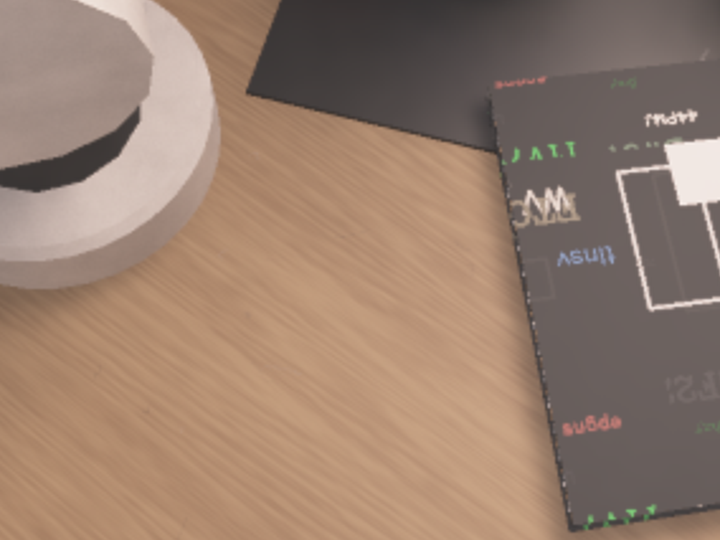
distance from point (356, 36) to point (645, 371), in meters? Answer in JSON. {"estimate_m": 0.194}
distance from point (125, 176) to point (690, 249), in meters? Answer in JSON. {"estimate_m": 0.223}
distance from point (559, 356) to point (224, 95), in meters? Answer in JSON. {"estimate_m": 0.184}
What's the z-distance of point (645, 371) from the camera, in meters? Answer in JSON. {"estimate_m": 0.474}
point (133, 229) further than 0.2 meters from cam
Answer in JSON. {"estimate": true}
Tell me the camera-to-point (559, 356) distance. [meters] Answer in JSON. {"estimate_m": 0.477}
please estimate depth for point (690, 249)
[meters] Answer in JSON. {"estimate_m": 0.493}
